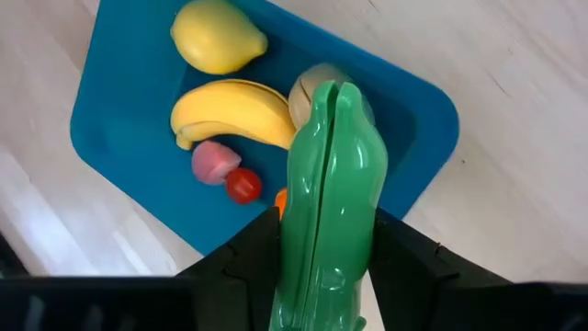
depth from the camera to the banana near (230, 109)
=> 18 cm.
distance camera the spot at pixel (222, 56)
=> 17 cm.
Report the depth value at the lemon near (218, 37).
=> 16 cm.
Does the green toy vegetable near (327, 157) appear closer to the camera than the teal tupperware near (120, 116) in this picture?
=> Yep.
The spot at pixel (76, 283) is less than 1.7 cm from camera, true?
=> Nope.
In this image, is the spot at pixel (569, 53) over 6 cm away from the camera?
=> Yep.
